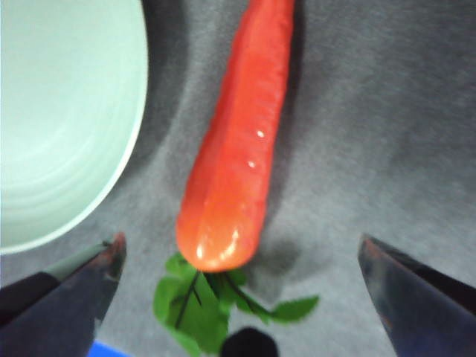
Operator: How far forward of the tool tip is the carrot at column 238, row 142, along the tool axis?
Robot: Approximately 26 millimeters.
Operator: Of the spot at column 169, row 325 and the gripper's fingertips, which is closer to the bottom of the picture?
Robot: The spot at column 169, row 325.
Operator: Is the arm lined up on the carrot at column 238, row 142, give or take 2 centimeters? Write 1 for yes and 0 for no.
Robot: 0
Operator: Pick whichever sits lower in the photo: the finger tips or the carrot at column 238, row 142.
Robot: The finger tips.
